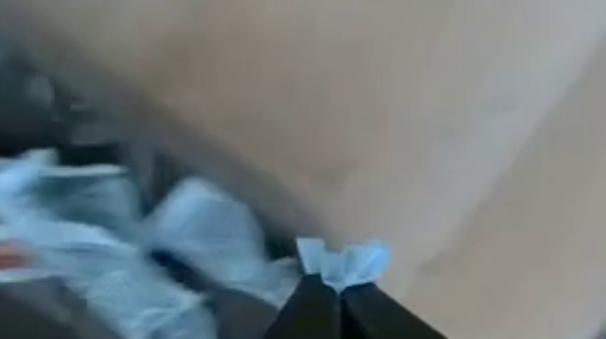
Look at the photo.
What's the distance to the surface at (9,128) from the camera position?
Close to 0.198 meters.
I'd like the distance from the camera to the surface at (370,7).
0.203 meters from the camera.
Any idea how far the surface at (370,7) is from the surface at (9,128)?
Approximately 0.118 meters.
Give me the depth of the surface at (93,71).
About 0.196 meters from the camera.
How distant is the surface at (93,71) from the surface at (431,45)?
Close to 0.105 meters.
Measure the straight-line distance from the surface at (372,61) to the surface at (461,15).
roughly 0.031 meters
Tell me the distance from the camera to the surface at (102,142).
I'd estimate 0.203 meters.
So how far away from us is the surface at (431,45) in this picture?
About 0.210 meters.
